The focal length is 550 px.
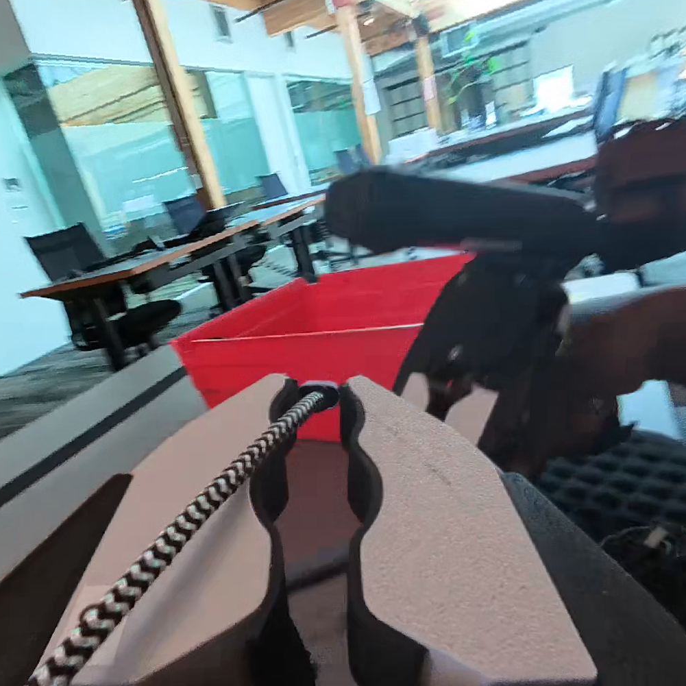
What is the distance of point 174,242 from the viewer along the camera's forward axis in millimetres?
3072

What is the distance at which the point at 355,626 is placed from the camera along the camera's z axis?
0.242 ft

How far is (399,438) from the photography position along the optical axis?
0.11 meters

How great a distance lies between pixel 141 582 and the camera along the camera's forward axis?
0.07 m

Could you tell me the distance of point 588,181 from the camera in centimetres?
207.1

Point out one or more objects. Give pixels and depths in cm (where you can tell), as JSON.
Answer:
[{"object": "red bin", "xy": [303, 341], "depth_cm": 42.2}, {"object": "braided black-and-white usb-c cable", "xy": [104, 605]}]

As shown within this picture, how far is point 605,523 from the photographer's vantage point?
26.4 centimetres
